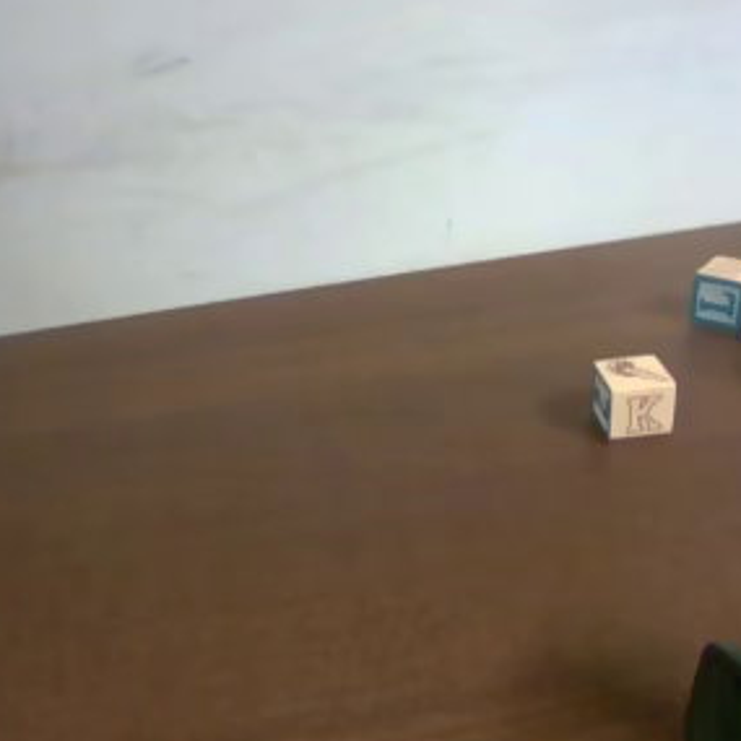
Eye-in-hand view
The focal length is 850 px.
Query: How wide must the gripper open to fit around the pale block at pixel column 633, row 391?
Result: ~0.036 m
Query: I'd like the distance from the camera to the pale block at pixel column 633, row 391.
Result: ~0.399 m
